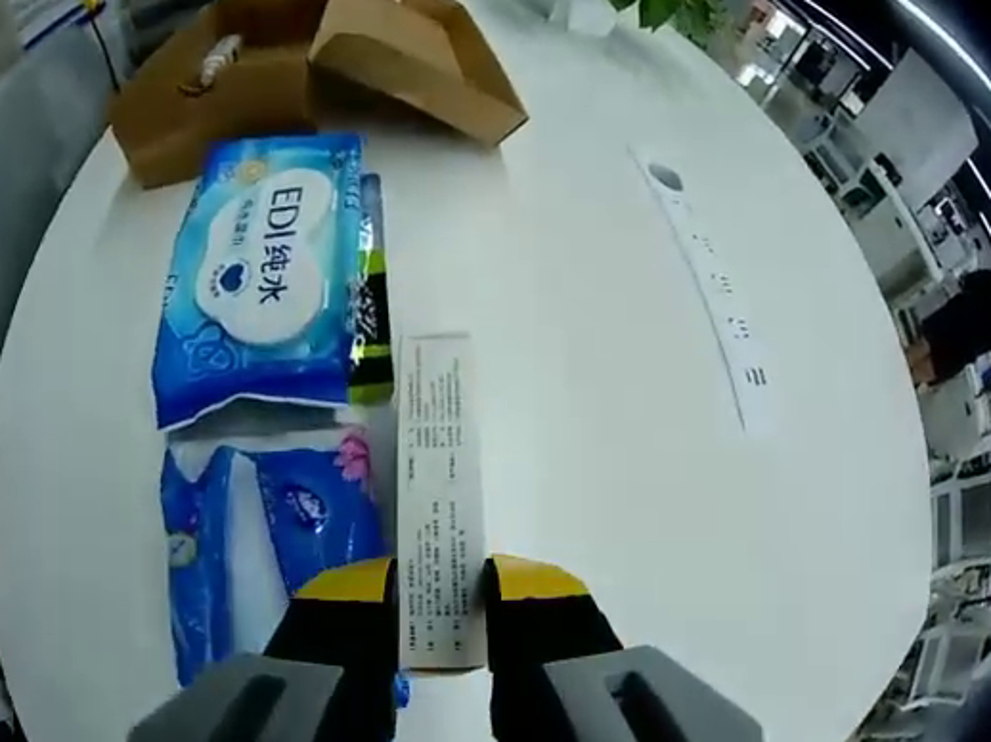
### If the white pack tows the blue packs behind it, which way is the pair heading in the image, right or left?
right

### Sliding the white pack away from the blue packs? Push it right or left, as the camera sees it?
right

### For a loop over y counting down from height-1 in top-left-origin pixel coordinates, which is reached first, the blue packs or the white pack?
the white pack

